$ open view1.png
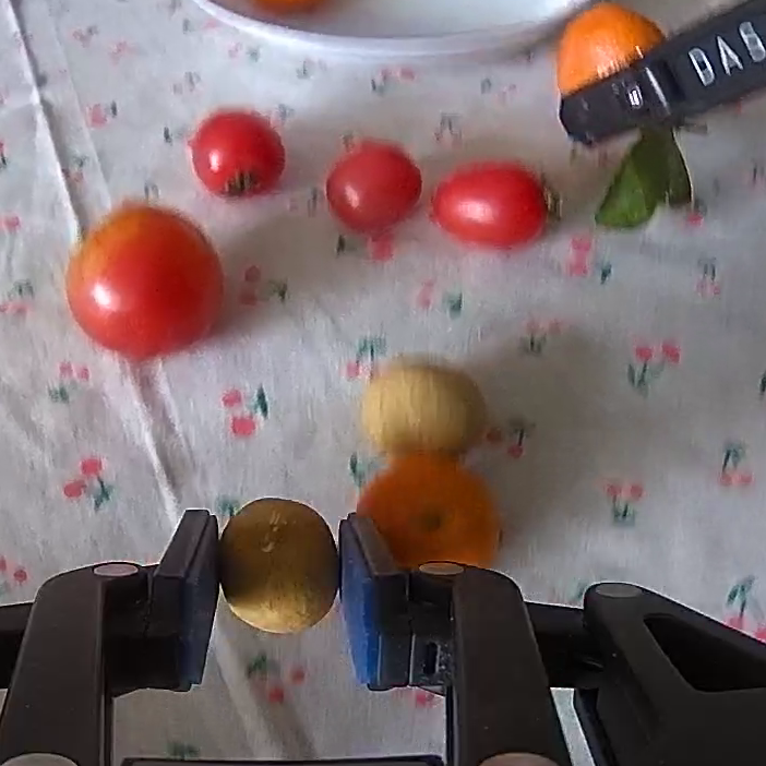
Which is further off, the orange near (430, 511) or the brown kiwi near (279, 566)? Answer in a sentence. The orange sits farther back.
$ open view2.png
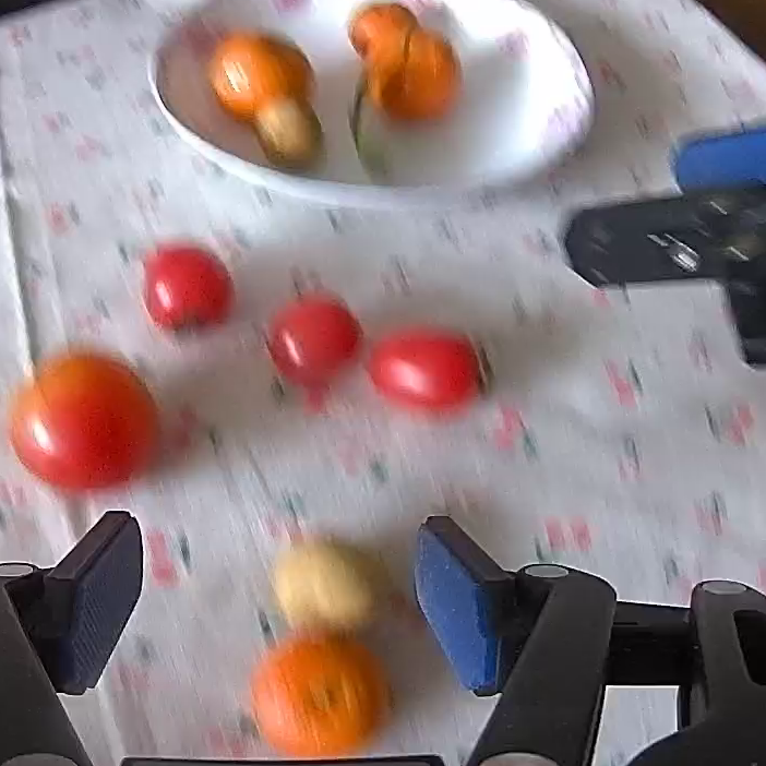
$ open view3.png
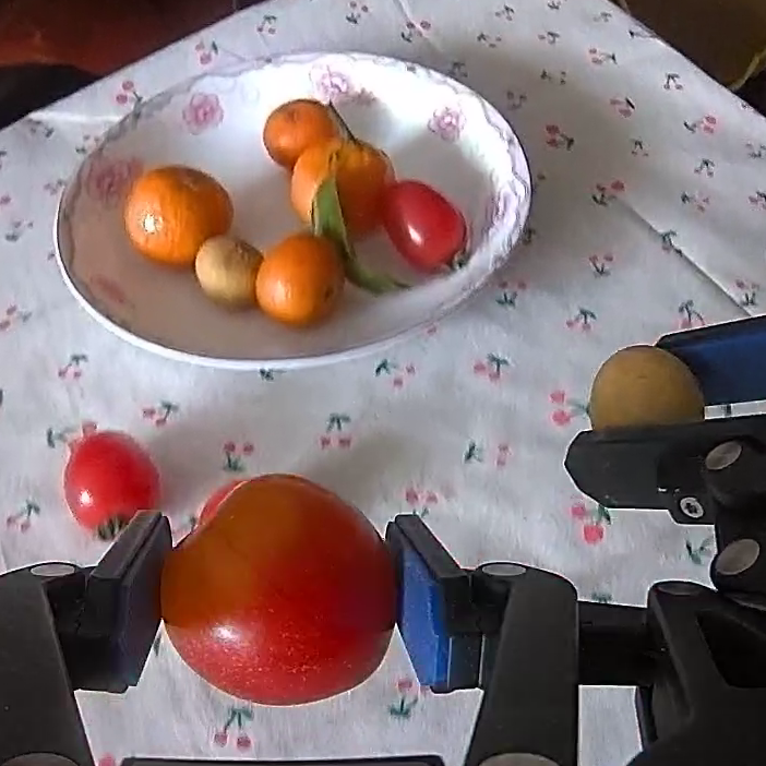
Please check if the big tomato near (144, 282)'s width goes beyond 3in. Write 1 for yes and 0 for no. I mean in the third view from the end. 0
